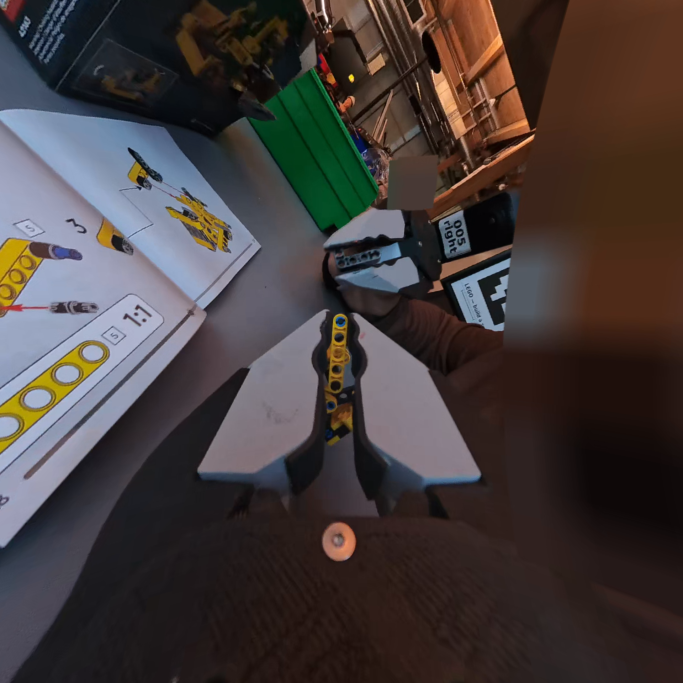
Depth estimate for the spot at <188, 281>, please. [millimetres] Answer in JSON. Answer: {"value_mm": 153}
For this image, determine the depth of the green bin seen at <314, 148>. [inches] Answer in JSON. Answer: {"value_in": 15.4}
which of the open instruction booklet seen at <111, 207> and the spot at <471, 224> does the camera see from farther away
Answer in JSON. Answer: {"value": "spot at <471, 224>"}
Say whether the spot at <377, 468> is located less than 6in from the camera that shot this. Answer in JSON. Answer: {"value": true}
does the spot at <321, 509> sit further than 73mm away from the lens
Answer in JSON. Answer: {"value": true}
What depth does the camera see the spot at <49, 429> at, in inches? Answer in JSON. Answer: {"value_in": 2.9}
